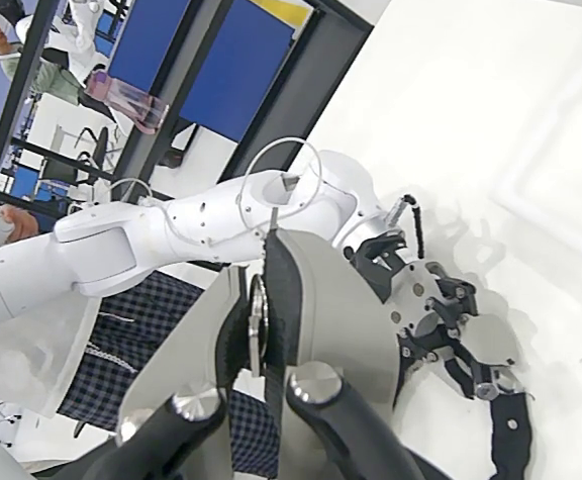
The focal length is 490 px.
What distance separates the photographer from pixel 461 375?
44.7cm

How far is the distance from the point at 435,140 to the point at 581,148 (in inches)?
8.42

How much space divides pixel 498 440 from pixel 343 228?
248 millimetres

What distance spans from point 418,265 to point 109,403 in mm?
764

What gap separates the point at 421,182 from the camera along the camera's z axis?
0.608 m

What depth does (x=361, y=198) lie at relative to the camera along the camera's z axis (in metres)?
0.513

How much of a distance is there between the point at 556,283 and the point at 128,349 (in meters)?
0.851

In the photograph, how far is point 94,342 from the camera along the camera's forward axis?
0.968 m

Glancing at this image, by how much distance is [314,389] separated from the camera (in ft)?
0.269

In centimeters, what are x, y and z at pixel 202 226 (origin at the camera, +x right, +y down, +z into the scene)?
(-11.2, -1.7, 57.9)

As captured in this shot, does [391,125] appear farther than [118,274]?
Yes

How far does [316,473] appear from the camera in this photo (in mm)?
84

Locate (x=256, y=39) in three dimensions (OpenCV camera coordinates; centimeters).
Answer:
(-16.4, -84.5, 205.3)

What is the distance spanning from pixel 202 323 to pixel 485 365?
369 mm

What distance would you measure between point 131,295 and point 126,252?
1.475 feet

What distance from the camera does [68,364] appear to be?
90.3 cm

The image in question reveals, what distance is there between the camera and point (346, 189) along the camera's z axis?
1.697 ft

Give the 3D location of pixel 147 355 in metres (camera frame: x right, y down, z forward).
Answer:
(-0.327, 0.250, 1.043)

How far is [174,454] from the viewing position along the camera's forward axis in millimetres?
74
